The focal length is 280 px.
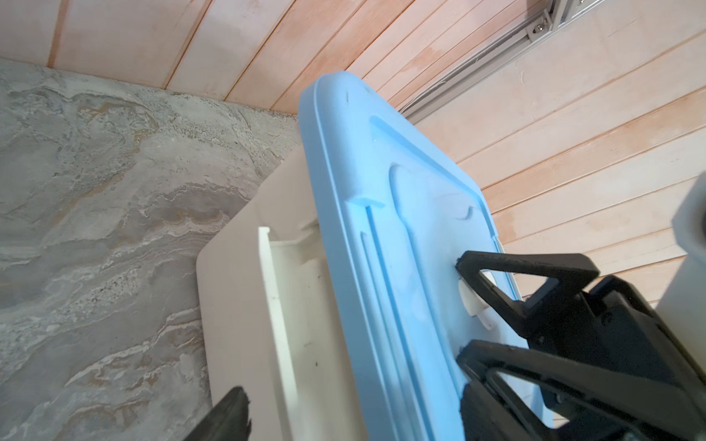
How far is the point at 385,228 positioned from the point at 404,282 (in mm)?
24

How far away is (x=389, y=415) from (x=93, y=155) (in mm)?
251

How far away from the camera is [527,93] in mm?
558

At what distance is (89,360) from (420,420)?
0.192m

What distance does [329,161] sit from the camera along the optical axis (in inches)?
4.48

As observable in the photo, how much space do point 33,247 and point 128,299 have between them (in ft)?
0.180

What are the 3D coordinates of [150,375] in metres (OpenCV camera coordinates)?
(-0.133, 0.096, 0.181)

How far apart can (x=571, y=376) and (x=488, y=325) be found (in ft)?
0.271

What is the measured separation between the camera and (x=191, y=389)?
196 mm

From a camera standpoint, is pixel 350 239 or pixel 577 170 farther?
pixel 577 170

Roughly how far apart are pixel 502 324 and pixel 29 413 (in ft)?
0.975

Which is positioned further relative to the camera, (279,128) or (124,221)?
(279,128)

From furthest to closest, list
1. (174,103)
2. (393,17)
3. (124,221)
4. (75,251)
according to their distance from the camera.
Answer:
(393,17) → (174,103) → (124,221) → (75,251)

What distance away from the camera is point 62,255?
17.2 cm

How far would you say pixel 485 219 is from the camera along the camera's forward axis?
35.4 cm

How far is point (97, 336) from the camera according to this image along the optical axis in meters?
0.169

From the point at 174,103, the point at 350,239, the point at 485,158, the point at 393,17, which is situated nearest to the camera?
the point at 350,239

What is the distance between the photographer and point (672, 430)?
0.097 metres

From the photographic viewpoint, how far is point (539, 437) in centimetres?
12.8

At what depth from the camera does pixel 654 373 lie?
121mm

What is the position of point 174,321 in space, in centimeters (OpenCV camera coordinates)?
(-13.1, 7.0, 20.5)

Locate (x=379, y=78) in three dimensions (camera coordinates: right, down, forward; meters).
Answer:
(0.042, -0.212, 0.470)

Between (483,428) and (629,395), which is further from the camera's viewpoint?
(629,395)
